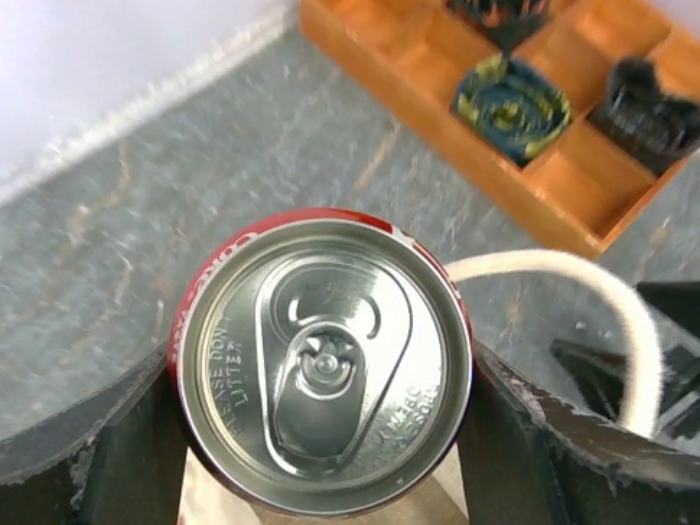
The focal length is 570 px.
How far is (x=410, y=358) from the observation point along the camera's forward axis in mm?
108

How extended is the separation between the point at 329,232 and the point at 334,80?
1.487 ft

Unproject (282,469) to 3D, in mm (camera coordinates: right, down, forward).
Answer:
(-13, 38, 102)

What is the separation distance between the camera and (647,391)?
0.682 ft

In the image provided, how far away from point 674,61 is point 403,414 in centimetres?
59.3

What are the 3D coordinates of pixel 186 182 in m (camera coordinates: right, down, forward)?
(-0.137, -0.067, 0.470)

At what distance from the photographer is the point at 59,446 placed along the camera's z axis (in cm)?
7.8

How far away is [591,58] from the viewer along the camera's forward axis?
53.5 cm

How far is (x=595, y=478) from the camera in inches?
2.60

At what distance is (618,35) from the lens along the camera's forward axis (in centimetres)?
58.1

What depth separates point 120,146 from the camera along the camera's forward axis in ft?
1.56

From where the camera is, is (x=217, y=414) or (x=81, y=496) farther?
(x=217, y=414)

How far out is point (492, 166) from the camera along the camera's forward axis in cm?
47.1

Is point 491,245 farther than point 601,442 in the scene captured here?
Yes

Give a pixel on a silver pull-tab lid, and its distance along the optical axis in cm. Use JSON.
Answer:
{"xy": [322, 362], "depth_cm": 10.5}

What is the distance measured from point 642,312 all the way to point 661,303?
0.810 ft

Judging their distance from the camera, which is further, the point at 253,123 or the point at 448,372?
the point at 253,123

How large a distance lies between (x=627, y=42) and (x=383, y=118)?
0.893 ft

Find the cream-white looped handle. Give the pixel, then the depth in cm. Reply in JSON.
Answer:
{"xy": [641, 348], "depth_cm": 20.7}
